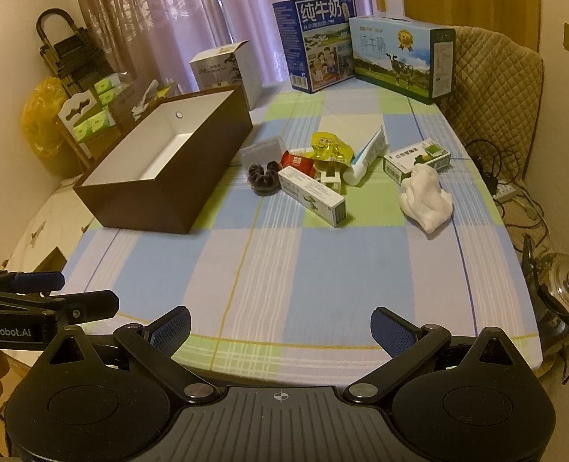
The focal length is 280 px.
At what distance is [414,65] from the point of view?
0.538 metres

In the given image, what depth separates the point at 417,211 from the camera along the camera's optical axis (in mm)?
337

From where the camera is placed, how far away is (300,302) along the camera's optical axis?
1.039ft

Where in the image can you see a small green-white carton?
[416,161]

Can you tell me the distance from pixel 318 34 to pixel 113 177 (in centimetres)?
61.7

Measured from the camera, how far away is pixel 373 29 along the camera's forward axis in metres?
0.564

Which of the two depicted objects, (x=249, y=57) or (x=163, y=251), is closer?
(x=163, y=251)

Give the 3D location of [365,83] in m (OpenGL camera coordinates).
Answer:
(0.236, 0.432, -0.712)

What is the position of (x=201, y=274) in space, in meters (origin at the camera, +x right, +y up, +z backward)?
(-0.115, -0.060, -0.373)

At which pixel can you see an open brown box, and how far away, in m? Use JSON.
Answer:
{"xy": [176, 185], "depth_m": 0.396}

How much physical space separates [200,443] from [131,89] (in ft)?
5.463

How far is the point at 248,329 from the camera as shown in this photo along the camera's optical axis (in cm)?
30.5

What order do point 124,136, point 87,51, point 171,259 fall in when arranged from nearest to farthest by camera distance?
point 171,259, point 124,136, point 87,51

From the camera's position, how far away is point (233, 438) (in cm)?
4.1

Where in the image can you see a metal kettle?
[555, 287]

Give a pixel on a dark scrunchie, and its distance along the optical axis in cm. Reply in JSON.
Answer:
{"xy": [262, 176], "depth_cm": 45.0}

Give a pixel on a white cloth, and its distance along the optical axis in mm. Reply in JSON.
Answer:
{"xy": [426, 198], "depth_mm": 333}

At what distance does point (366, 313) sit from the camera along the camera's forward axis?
29.0cm

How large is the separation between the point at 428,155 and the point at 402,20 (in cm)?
42.6

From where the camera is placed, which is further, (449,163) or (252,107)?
(252,107)

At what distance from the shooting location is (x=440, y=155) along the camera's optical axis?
408 millimetres

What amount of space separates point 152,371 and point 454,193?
0.459 m

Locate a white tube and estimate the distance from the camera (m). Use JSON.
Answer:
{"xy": [368, 155], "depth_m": 0.443}
